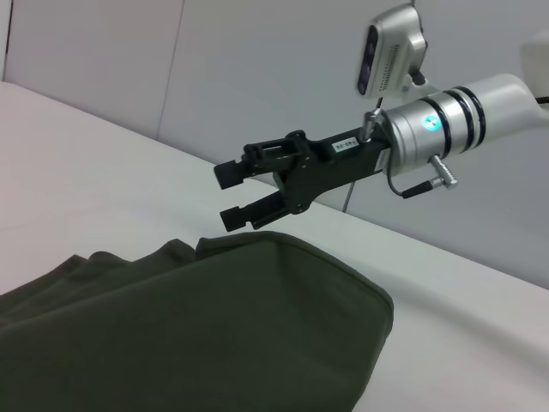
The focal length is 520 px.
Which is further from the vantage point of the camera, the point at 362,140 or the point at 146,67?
the point at 146,67

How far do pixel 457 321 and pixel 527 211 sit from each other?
0.289m

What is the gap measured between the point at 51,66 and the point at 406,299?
83.0cm

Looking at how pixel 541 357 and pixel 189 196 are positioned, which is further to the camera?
pixel 189 196

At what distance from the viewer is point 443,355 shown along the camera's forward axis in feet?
1.589

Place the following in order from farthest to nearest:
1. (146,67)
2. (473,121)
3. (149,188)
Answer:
(146,67)
(149,188)
(473,121)

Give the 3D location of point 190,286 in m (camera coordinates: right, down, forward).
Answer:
(-0.067, 0.067, 0.455)

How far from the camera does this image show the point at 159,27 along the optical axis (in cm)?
93.3

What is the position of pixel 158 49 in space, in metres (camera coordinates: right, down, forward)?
(-0.197, -0.287, 0.942)

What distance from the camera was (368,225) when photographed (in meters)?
0.830

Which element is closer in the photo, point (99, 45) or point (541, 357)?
point (541, 357)

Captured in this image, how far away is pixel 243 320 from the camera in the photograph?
42.8 cm

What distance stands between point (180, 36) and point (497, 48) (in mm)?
514

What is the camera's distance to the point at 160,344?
36.9 centimetres

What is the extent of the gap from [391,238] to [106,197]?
1.379ft

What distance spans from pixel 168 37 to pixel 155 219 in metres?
0.459

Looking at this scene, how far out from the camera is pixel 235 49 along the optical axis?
88.5 centimetres

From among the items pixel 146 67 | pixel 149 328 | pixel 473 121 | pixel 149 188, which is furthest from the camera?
pixel 146 67

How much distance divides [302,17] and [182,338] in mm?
610

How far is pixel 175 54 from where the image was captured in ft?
3.054

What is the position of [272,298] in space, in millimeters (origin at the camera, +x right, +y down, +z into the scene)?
(4, 81, 477)

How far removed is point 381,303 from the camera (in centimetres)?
50.8

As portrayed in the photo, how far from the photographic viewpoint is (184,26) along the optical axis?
35.92 inches
